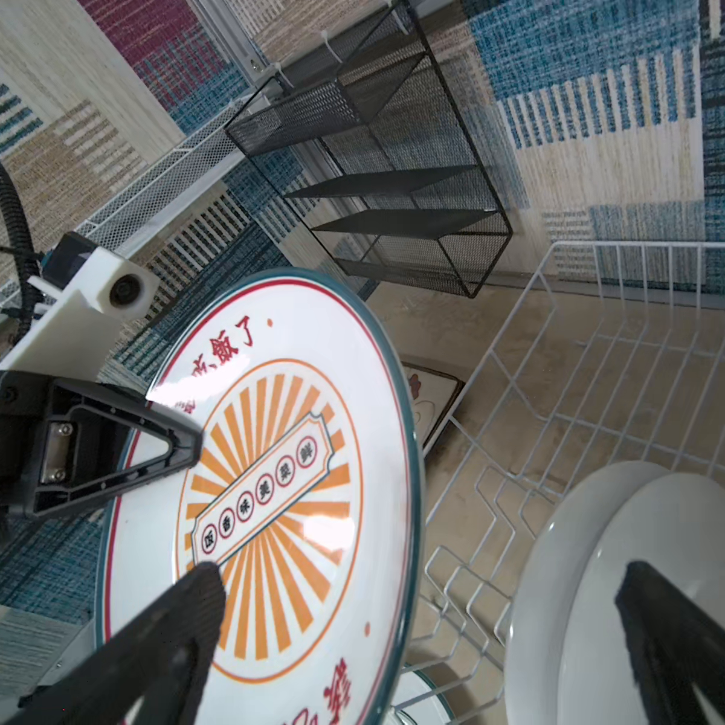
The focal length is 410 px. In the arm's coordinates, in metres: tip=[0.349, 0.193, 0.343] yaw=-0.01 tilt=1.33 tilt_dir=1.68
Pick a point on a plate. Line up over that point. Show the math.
Plate: pixel (298, 499)
Where the gripper would land: (573, 712)
Offset right in the image ≈ -0.068 m
Offset up in the image ≈ 0.051 m
Image right, in the arm's axes = (cos(yaw), sin(yaw)) = (cos(-0.01), sin(-0.01)) = (1.000, -0.010)
Image up, in the arm's axes = (-sin(yaw), cos(yaw)) = (0.010, 1.000)
Move = offset right · image right + offset up · image up = -0.068 · (1.000, -0.010) + 0.051 · (0.010, 1.000) = (-0.067, 0.052) m
New position = tip + move = (0.349, 0.193) + (-0.067, 0.052) = (0.282, 0.245) m
Length of the move = √((-0.067)² + 0.052²) = 0.085 m
Lined up before the move (within 0.02 m)? 0.085 ≥ 0.02, so no
